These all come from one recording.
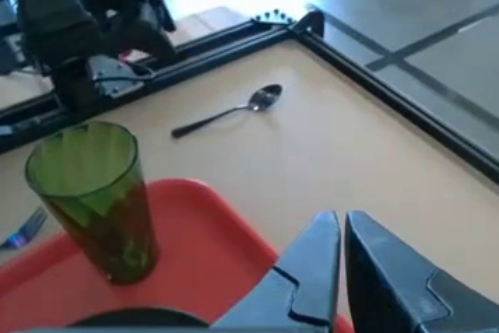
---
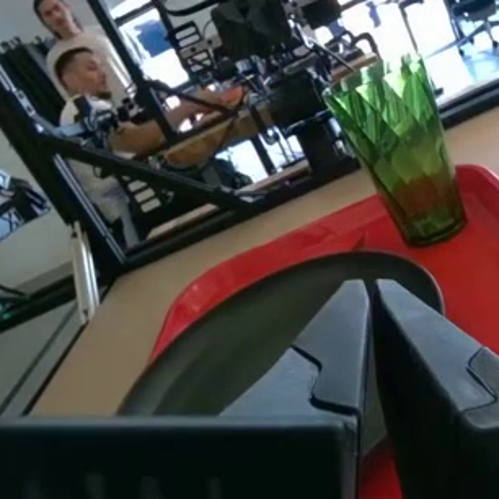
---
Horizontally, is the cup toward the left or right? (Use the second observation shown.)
right

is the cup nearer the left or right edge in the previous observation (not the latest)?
left

